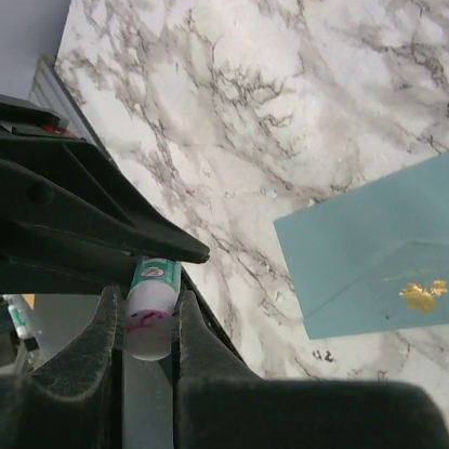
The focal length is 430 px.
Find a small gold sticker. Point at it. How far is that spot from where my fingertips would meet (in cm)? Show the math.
Where the fingertips would meet: at (159, 297), depth: about 14.9 cm
Small gold sticker: at (419, 298), depth: about 30.1 cm
Forward = object depth - fingertip depth = 30.1 - 14.9 = 15.2 cm
Right of the fingertips: about 17.9 cm
Down from the fingertips: about 2.1 cm
Total distance = sqrt(forward^2 + right^2 + down^2) = sqrt(15.2^2 + 17.9^2 + 2.1^2) = 23.6 cm
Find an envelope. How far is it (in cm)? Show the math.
Position in the image: (414, 249)
Edge pixels: (396, 174), (441, 324)
Span in pixels = sqrt((441 - 396)^2 + (324 - 174)^2) = 157 px
Physical span: about 11.0 cm
Depth = focal length * physical span / span in pixels = 430 * 11.0 / 157 = 30.1 cm
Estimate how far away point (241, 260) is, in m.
0.431
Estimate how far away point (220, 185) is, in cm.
43.9
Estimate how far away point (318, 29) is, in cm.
33.1
